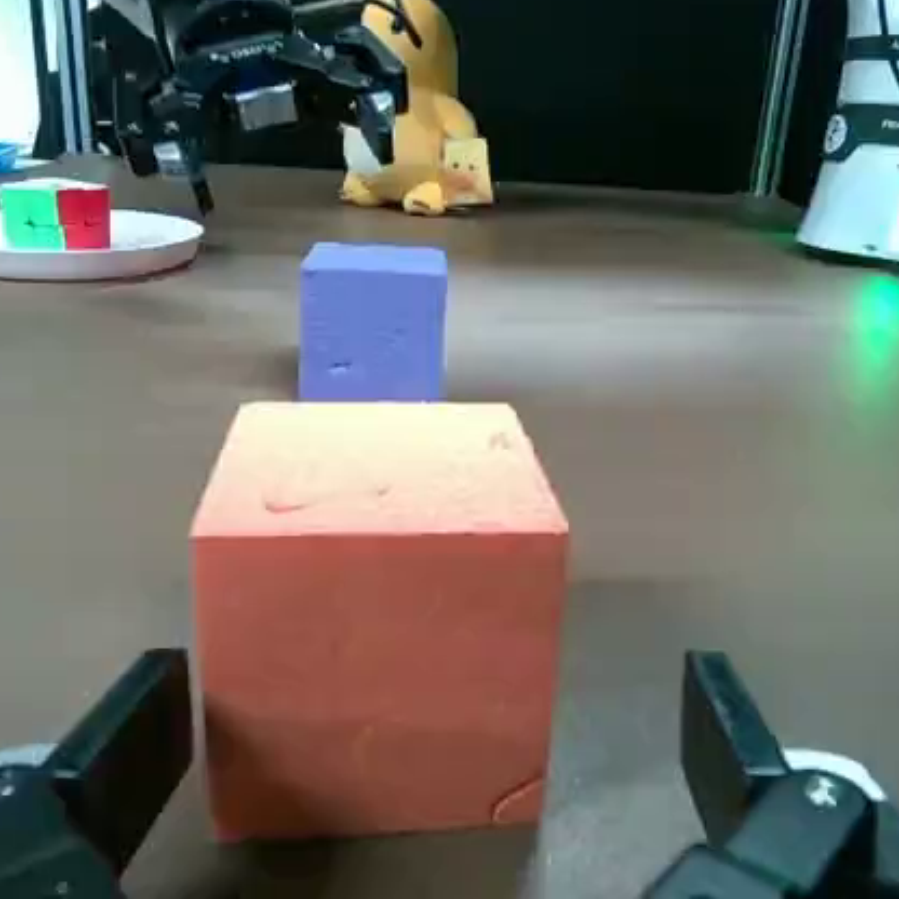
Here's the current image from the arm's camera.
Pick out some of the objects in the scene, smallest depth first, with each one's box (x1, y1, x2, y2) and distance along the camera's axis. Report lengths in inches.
orange cube: [192, 404, 568, 841]; 5.4 in
purple cube: [298, 242, 447, 402]; 13.6 in

